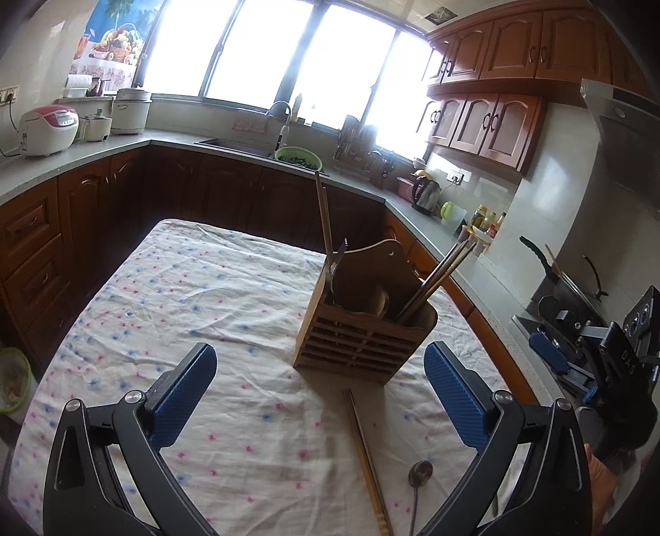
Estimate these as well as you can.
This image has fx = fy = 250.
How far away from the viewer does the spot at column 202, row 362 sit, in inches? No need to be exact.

Around 4 inches

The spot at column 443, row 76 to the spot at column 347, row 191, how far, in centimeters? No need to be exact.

Around 109 centimeters

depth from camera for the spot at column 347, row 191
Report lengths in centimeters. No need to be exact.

Around 136 centimeters

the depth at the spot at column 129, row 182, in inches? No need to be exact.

Around 40 inches

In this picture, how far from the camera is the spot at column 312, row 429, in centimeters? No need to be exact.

Around 25 centimeters

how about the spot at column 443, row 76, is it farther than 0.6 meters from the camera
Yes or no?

Yes

